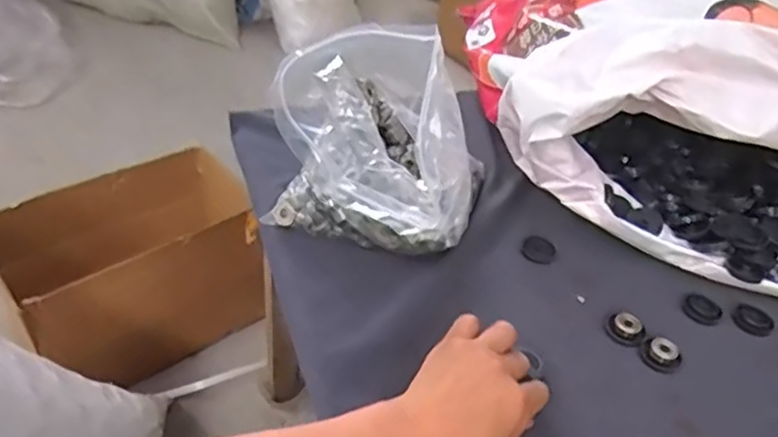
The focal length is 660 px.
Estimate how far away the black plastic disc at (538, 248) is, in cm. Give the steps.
Edges: (520, 250), (556, 250)
Real span ≈ 3.4 cm
Apparent span = 556 - 520 = 36 px
Depth = focal length · real span / apparent span = 660 · 3.4 / 36 = 62.3 cm
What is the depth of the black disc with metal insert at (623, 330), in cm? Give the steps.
Edges: (605, 328), (645, 328)
Real span ≈ 3.3 cm
Apparent span = 645 - 605 = 40 px
Depth = focal length · real span / apparent span = 660 · 3.3 / 40 = 54.5 cm
